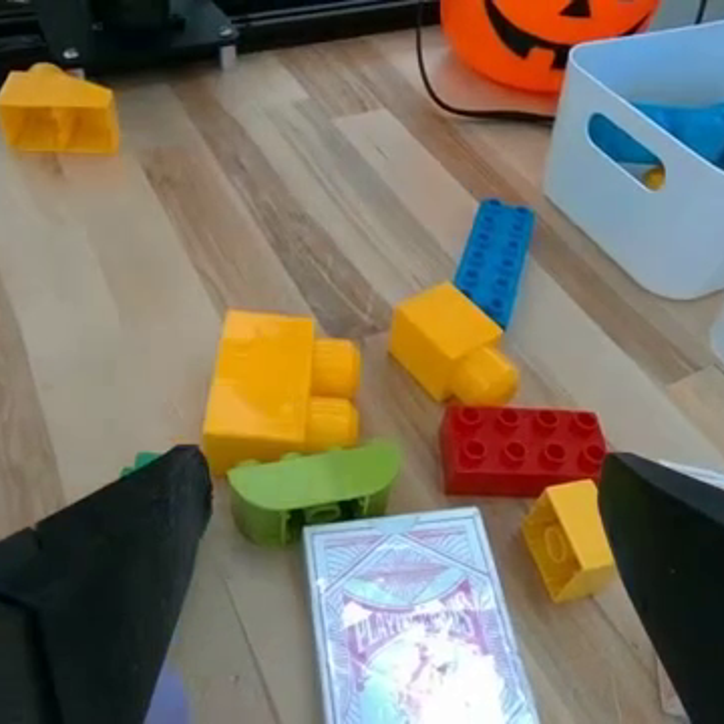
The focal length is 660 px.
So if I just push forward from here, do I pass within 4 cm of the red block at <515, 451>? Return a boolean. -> False
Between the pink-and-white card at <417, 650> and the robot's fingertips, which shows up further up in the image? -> The robot's fingertips are further up in the image.
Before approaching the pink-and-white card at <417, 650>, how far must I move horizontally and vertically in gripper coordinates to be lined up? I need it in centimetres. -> The in-plane displacement from the gripper axis to the pink-and-white card at <417, 650> amounts to 1.3 cm to the right and 10.4 cm down.
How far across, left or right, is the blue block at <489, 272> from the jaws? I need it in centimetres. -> Seen from the wrist camera, the blue block at <489, 272> is offset from the fingertips by 6.4 cm to the right.
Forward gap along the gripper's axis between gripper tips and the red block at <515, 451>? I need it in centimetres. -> Only counting the approach direction, the red block at <515, 451> is forward of the fingertip plane by 13.6 cm.
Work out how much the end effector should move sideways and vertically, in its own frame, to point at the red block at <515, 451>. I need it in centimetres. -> The in-plane displacement from the gripper axis to the red block at <515, 451> amounts to 5.7 cm to the right and 6.7 cm down.
